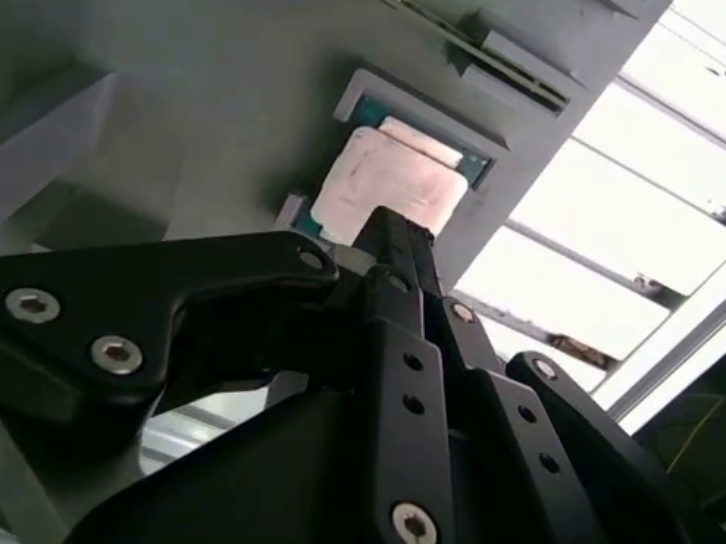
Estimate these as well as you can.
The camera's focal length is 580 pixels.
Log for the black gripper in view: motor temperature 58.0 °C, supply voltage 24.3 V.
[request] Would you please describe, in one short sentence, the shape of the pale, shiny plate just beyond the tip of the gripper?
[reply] It is roughly square with rounded corners.
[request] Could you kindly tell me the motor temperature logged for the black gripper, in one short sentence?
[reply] The gripper's logged motor temperature is 58.0 °C.
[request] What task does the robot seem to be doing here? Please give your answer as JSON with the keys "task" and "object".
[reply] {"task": "picking up or placing a component in a holder", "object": "computer processor"}
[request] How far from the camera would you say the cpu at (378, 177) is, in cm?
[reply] Approximately 19.1 centimetres
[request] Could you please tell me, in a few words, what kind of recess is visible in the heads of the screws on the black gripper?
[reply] Hexagonal sockets
